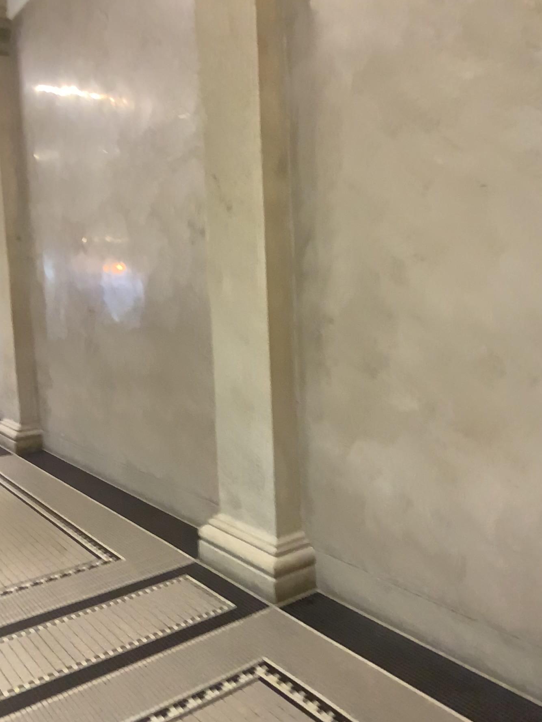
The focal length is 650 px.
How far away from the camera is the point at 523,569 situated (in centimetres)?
239

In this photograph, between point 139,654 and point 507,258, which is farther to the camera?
point 139,654

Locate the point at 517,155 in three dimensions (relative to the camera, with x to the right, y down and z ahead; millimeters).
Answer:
(855, -714, 2241)

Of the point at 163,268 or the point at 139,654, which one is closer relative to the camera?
the point at 139,654

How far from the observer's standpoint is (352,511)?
310 centimetres

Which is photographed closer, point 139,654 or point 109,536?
point 139,654

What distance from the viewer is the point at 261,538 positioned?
3384mm

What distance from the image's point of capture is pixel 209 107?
3430 millimetres

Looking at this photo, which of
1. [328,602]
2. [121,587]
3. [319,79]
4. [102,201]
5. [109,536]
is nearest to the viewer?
[319,79]

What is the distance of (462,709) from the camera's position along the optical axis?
236cm

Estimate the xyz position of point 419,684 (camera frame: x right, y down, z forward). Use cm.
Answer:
(58, 126, 252)

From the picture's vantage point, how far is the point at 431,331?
261 cm

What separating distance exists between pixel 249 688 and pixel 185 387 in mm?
2115

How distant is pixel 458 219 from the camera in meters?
2.46

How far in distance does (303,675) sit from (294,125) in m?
2.48

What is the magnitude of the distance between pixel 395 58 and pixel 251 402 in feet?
5.67

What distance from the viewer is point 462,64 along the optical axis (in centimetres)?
238

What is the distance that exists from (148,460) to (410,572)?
8.28 ft

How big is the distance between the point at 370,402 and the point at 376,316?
0.39 metres

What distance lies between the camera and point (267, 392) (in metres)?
3.25

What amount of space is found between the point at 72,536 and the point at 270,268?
2317 mm

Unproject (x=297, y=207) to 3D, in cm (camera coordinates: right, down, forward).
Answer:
(13, -76, 322)

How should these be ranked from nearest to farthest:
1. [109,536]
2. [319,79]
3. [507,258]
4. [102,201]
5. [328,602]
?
1. [507,258]
2. [319,79]
3. [328,602]
4. [109,536]
5. [102,201]
